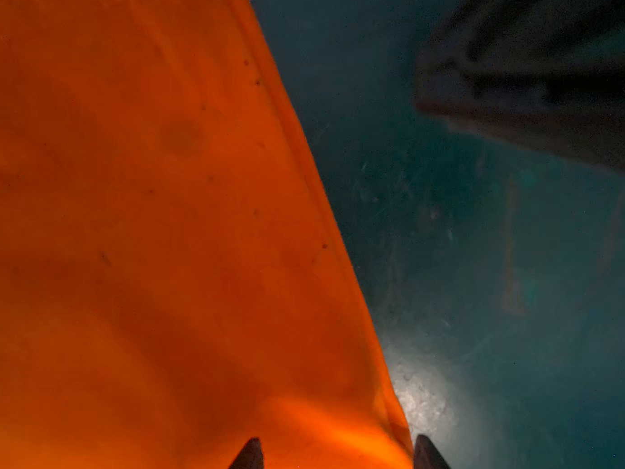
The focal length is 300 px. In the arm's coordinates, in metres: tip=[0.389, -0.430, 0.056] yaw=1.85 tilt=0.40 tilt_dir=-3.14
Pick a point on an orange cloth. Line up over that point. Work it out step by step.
Orange cloth: at (176, 218)
Going straight down, the gripper lands at: (327, 384)
Gap right in the picture ≈ -0.058 m
Gap up in the picture ≈ 0.063 m
Picture right, in the arm's axes = (cos(yaw), sin(yaw)) = (cos(1.85), sin(1.85)) = (-0.276, 0.961)
Picture up, in the arm's axes = (-sin(yaw), cos(yaw)) = (-0.961, -0.276)
Move = gap right × picture right + gap up × picture up = -0.058 × (-0.276, 0.961) + 0.063 × (-0.961, -0.276) = (-0.045, -0.073) m
Goal = tip + move = (0.389, -0.430) + (-0.045, -0.073) = (0.344, -0.503) m
Distance to move = √((-0.045)² + (-0.073)²) = 0.086 m
Lined up to begin with (within 0.02 m)? 0.086 ≥ 0.02, so no
